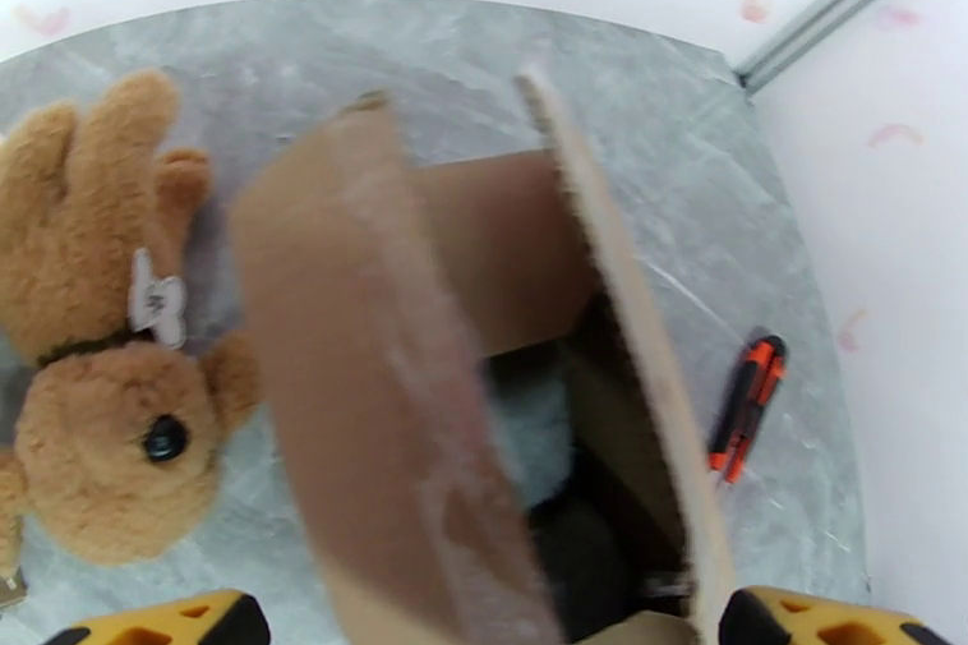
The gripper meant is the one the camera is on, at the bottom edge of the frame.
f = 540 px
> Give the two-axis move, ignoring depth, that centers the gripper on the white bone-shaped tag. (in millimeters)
Roughly 157 mm left and 16 mm up.
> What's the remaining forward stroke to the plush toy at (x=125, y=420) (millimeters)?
Looks like 76 mm.
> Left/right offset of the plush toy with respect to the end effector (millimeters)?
Estimate: 142 mm left.
